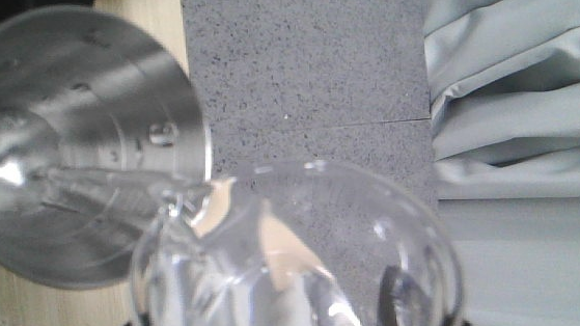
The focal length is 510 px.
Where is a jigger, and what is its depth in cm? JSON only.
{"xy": [71, 89], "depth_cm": 10.3}
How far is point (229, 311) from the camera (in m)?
0.098
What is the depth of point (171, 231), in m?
0.092
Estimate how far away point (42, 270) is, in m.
0.083
